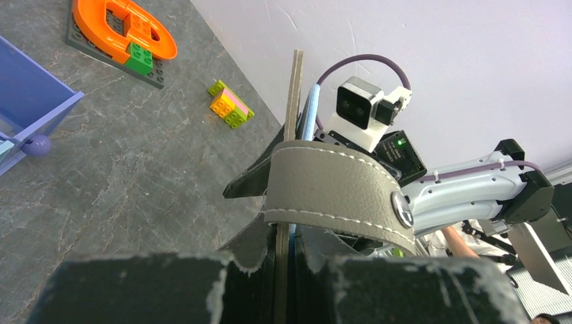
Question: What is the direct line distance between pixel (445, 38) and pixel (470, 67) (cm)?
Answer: Around 8.7 centimetres.

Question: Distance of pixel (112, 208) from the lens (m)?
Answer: Somewhere near 0.295 metres.

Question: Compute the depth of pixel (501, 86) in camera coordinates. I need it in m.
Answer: That's 0.650 metres.

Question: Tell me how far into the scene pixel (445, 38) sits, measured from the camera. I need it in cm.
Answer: I'd say 63.6 centimetres.

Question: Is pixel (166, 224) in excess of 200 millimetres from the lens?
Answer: Yes.

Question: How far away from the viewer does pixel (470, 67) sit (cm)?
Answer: 64.8 centimetres, roughly.

